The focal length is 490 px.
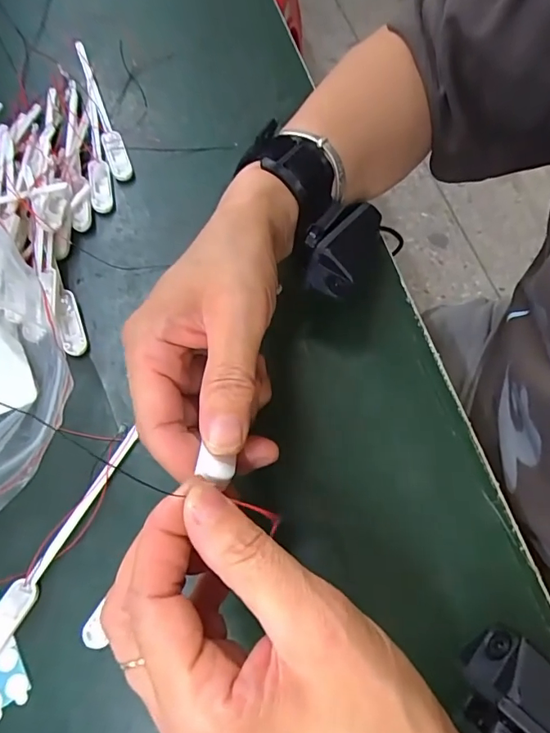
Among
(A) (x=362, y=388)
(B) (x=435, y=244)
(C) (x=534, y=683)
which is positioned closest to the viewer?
(C) (x=534, y=683)

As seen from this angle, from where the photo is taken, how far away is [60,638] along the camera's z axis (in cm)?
24.9

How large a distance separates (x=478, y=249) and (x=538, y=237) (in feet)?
0.56

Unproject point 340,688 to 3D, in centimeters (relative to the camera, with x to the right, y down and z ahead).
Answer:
(2.0, 9.6, 14.6)

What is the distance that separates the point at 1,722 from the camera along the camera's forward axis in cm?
23.5

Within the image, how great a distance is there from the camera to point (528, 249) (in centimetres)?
119.1

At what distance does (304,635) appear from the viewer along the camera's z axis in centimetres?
15.1

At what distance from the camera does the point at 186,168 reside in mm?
363

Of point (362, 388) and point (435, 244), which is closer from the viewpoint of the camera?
point (362, 388)

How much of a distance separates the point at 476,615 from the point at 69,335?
0.914 ft

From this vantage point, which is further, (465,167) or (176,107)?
(176,107)

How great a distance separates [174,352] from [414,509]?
158 millimetres

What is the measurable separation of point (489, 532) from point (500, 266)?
106.0 cm

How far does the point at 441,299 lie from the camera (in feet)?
3.71

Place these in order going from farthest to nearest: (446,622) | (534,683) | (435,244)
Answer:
(435,244) > (446,622) > (534,683)

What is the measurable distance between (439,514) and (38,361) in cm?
24.6

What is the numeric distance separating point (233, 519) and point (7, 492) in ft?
0.44

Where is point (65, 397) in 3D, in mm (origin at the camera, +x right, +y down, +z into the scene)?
(-112, 16, 263)

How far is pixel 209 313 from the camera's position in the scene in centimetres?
20.7

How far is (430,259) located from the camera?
117.9 centimetres

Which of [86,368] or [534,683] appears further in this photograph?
[86,368]

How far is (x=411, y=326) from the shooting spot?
310mm

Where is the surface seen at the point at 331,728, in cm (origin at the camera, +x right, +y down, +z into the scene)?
(1.7, 10.6, 14.3)
